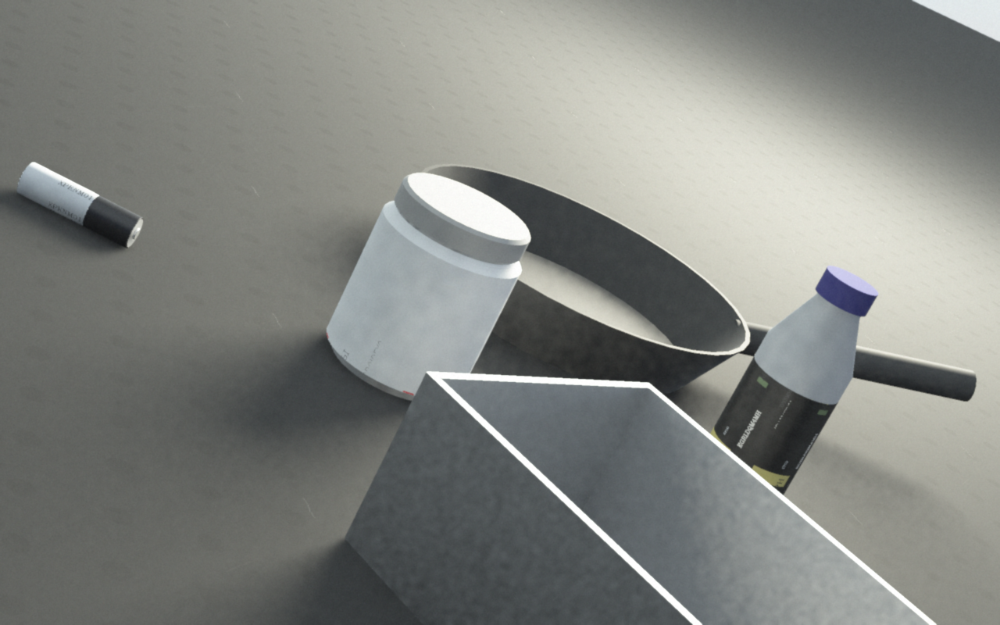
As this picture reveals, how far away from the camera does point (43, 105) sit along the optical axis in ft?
3.41

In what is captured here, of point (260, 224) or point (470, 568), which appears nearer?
point (470, 568)

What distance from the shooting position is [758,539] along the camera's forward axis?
76.3 centimetres

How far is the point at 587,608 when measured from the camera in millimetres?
639

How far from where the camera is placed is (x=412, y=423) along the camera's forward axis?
0.71 m

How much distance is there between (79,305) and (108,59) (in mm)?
408

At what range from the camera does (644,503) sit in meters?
0.81

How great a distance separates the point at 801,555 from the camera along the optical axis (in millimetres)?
747

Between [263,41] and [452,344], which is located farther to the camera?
[263,41]

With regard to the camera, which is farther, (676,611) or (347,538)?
(347,538)

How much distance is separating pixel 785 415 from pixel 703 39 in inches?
70.35

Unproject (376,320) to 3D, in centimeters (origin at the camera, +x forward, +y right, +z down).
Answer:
(87.2, -6.3, 0.4)

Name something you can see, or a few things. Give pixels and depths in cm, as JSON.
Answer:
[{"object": "jar", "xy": [427, 284], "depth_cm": 86.0}, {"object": "battery", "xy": [80, 205], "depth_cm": 89.2}]

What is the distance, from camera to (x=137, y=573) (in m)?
0.64

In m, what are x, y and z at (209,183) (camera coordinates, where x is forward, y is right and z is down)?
(1.048, -0.178, -0.079)

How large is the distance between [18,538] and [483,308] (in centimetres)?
31.5

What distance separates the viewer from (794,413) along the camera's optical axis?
2.928 feet

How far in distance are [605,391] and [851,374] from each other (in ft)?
0.58
